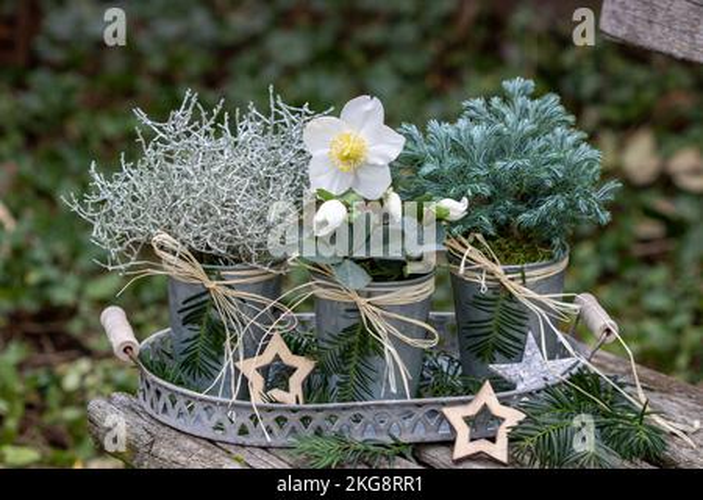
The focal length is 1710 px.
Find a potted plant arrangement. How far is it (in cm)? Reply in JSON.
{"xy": [206, 225], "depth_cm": 135.3}
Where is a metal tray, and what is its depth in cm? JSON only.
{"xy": [306, 416], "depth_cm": 134.5}
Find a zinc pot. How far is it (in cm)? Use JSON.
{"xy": [192, 330], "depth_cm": 138.6}
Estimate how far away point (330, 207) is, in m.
1.295
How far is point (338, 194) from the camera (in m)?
1.320
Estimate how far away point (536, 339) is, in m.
1.398
